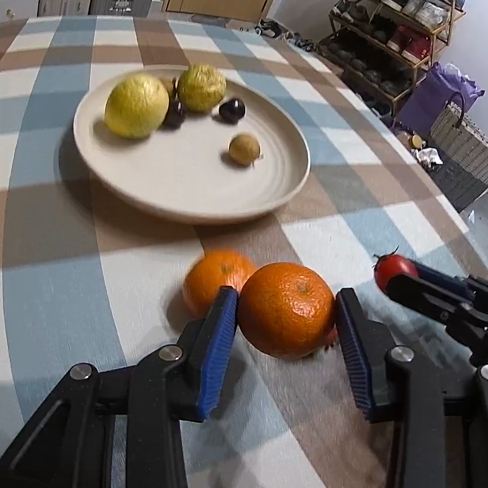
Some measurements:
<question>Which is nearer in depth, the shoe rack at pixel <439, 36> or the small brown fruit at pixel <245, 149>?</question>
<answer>The small brown fruit.</answer>
